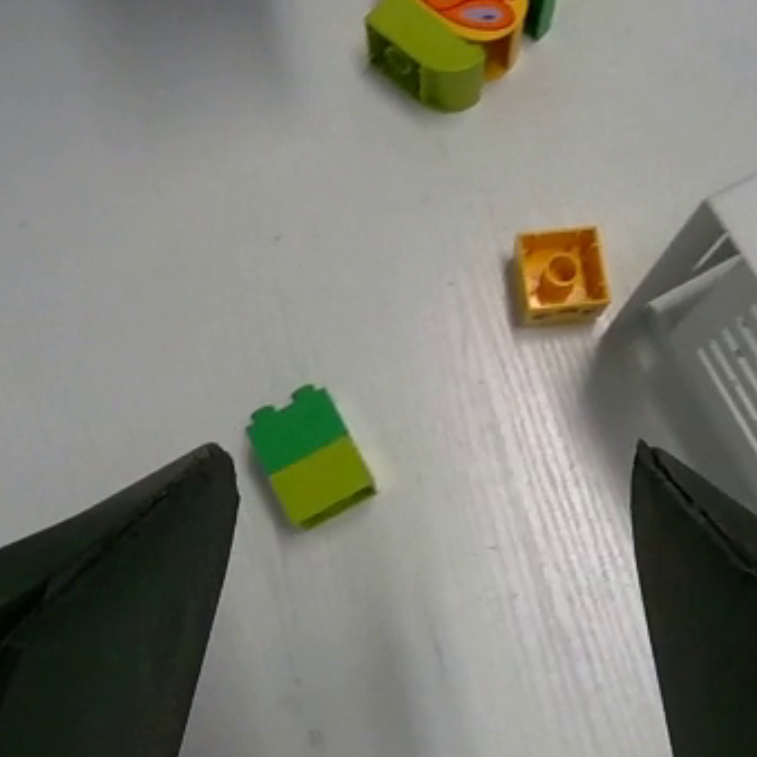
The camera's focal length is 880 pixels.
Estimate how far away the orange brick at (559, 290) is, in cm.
34.8
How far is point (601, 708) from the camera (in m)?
0.317
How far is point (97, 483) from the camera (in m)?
0.327
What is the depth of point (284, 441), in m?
0.304
